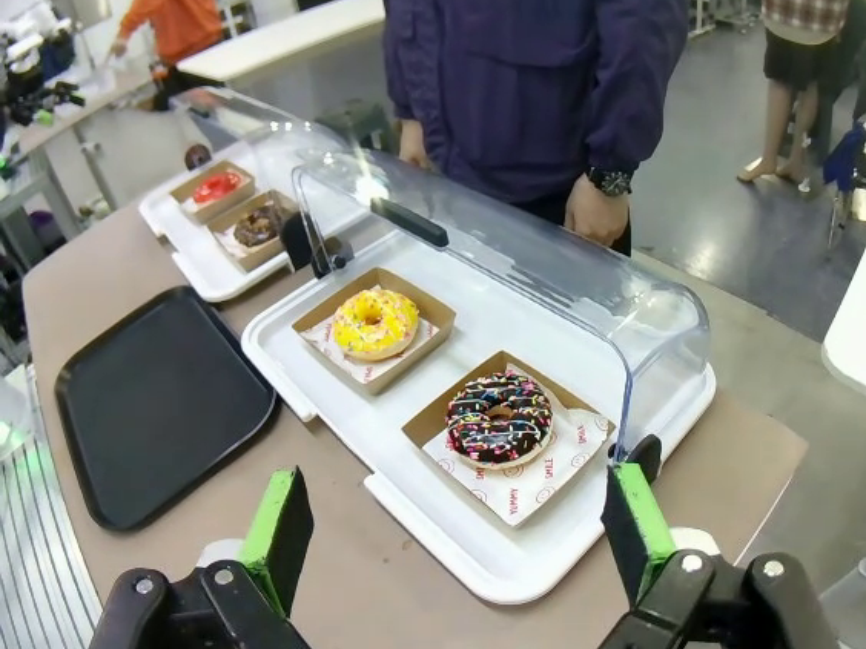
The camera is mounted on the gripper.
(1) How far away does the square brown cardboard holder at pixel (435, 312) sit from the point where this was shot? Use a full sentence.
Solution: Measured from the camera, the square brown cardboard holder at pixel (435, 312) is 604 mm away.
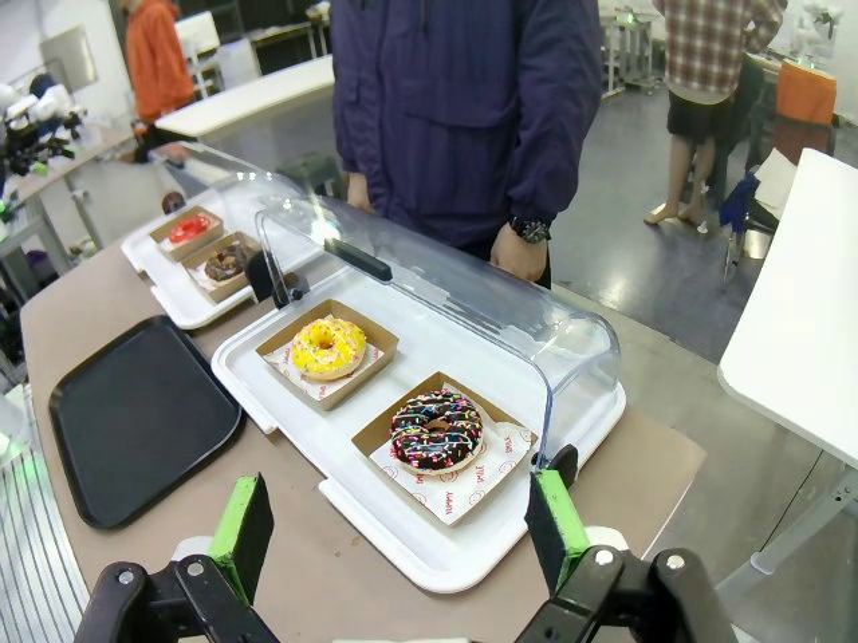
(2) How far away does the black tray sit from the point where this was shot? Use a full sentence.
Solution: Measured from the camera, the black tray is 576 mm away.
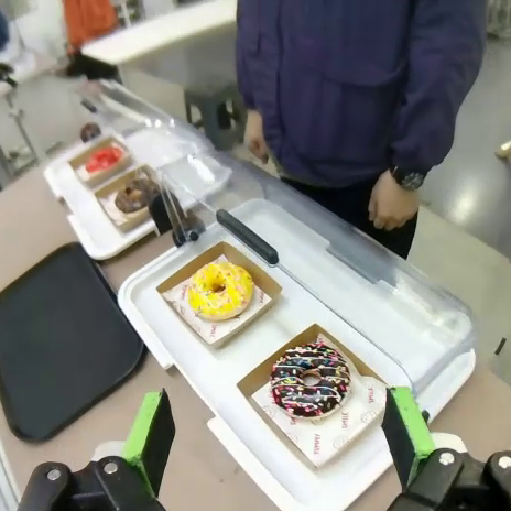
(3) How far away does the yellow donut sit from the point where this was shot? Use a full sentence.
Solution: Measured from the camera, the yellow donut is 555 mm away.
